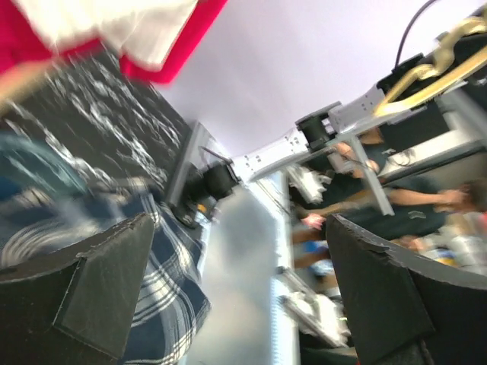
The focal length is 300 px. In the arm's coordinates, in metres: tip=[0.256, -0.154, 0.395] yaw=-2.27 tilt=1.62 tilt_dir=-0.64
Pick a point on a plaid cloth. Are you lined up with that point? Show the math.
Plaid cloth: pixel (38, 231)
Where the gripper would land if lowered vertically: left of the picture
Error right in the picture ≈ -0.020 m (measured parallel to the ground, though from here the point appears right of the landing spot)
Error up in the picture ≈ 0.095 m
Picture right, in the arm's axes = (cos(yaw), sin(yaw)) = (cos(-2.27), sin(-2.27)) = (-0.644, -0.765)
Picture up, in the arm's axes = (-sin(yaw), cos(yaw)) = (0.765, -0.644)
Move = error right * picture right + error up * picture up = -0.020 * (-0.644, -0.765) + 0.095 * (0.765, -0.644) = (0.086, -0.046) m
Goal = tip + move = (0.256, -0.154) + (0.086, -0.046) = (0.342, -0.200) m
Length of the move = sqrt(0.086^2 + (-0.046)^2) = 0.098 m
Lined up (within 0.02 m)? 0.098 >= 0.02, so no
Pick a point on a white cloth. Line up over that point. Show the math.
White cloth: pixel (142, 28)
Where the gripper would land if lowered vertically: left of the picture
Error right in the picture ≈ -0.071 m (measured parallel to the ground, though from here the point appears right of the landing spot)
Error up in the picture ≈ 0.357 m
Picture right, in the arm's axes = (cos(yaw), sin(yaw)) = (cos(-2.27), sin(-2.27)) = (-0.644, -0.765)
Picture up, in the arm's axes = (-sin(yaw), cos(yaw)) = (0.765, -0.644)
Move = error right * picture right + error up * picture up = -0.071 * (-0.644, -0.765) + 0.357 * (0.765, -0.644) = (0.319, -0.176) m
Goal = tip + move = (0.256, -0.154) + (0.319, -0.176) = (0.575, -0.330) m
Length of the move = sqrt(0.319^2 + (-0.176)^2) = 0.364 m
Lined up to begin with (within 0.02 m)? 0.364 >= 0.02, so no
